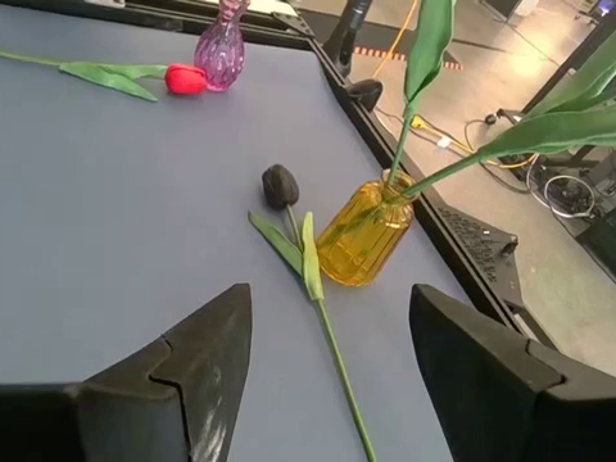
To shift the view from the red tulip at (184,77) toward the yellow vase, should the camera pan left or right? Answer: Right
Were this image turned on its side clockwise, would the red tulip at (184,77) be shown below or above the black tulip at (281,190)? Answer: Above
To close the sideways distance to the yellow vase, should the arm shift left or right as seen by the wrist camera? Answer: Right
